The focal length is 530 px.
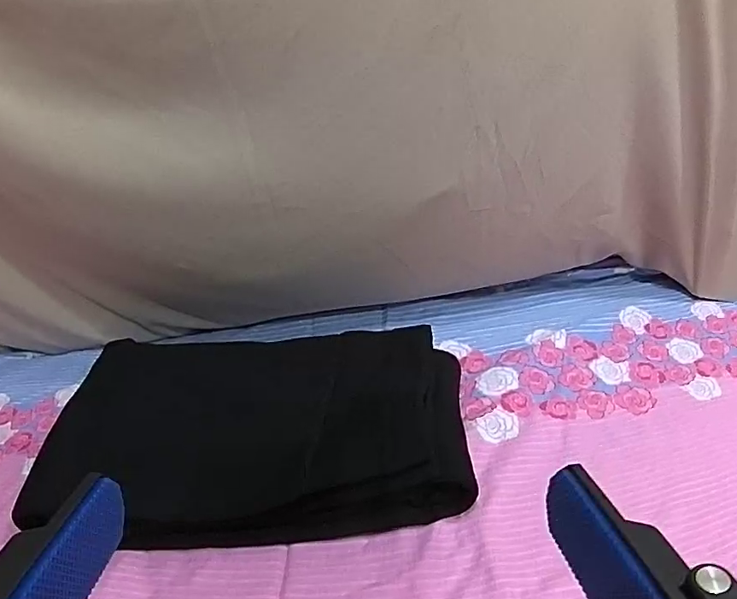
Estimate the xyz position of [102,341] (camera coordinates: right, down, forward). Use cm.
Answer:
(-29.8, 4.5, 53.9)

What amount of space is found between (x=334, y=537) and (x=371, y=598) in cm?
5.2

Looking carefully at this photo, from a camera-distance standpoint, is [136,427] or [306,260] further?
[306,260]

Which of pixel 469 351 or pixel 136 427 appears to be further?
pixel 469 351

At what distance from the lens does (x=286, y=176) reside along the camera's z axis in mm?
389

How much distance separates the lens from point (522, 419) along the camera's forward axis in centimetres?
38.3

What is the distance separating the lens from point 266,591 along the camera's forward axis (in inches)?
10.58

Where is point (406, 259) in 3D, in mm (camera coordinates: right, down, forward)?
(34, -35, 461)

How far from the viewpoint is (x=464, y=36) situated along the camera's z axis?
348 mm

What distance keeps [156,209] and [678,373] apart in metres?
0.464

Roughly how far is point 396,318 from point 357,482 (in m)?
0.246

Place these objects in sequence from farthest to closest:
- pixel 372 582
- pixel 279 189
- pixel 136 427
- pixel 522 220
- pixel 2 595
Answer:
pixel 522 220 → pixel 279 189 → pixel 136 427 → pixel 372 582 → pixel 2 595

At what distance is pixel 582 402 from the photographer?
1.281ft

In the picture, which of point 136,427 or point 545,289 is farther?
point 545,289

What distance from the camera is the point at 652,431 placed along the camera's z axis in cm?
35.0

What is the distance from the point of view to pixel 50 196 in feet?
1.273

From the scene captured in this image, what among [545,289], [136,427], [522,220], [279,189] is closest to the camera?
[136,427]

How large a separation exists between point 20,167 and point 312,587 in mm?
398

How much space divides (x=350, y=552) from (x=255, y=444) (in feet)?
0.309

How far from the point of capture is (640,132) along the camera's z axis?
402 mm

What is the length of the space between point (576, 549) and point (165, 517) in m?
0.266

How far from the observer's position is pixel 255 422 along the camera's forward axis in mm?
351

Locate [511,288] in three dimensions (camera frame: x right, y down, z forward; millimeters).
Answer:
(151, -12, 541)
